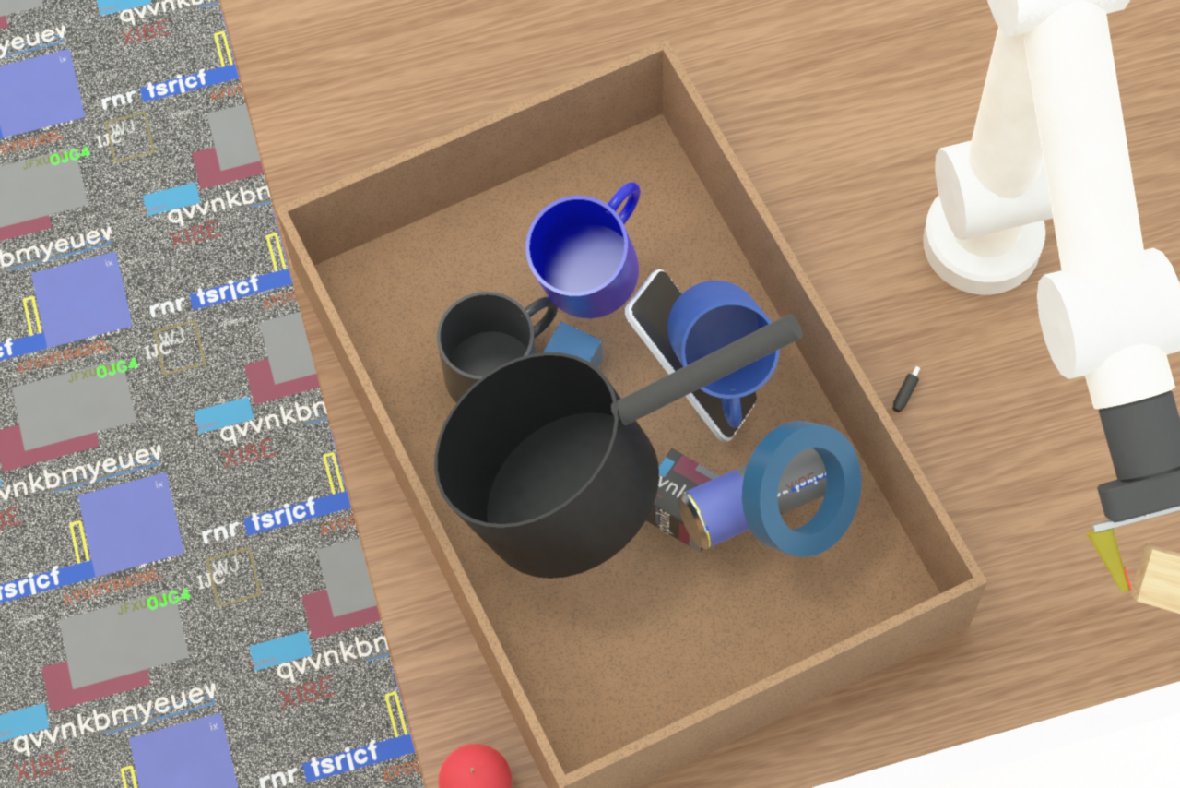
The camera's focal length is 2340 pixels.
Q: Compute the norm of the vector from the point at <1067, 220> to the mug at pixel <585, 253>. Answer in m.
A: Close to 0.49 metres.
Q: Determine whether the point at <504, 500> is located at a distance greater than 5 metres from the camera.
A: no
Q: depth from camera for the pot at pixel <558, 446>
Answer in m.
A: The pot at pixel <558, 446> sits about 2.05 metres away.
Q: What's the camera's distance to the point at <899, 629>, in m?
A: It's roughly 1.97 metres from the lens.
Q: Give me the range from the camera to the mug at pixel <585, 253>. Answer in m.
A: Approximately 2.14 metres.
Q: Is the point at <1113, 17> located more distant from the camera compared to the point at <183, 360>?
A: no
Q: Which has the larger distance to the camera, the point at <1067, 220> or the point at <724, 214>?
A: The point at <724, 214> is the farther one.
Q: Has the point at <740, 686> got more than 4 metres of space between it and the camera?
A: no
